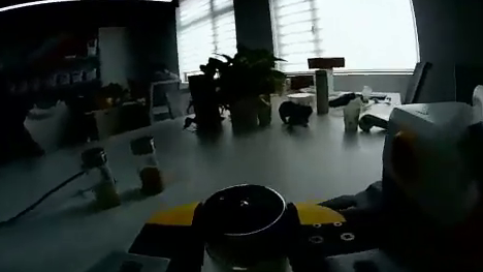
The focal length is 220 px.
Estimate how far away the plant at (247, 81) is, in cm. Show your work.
True size: about 21.3 cm
Edge pixels: (236, 53), (254, 97)
Size in pixels = sqrt((254 - 236)^2 + (97 - 53)^2) = 48 px
Depth = focal length * true size / size in pixels = 220 * 21.3 / 48 = 97.6 cm
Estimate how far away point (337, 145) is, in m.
0.606
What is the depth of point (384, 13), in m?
1.689
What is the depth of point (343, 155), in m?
0.532
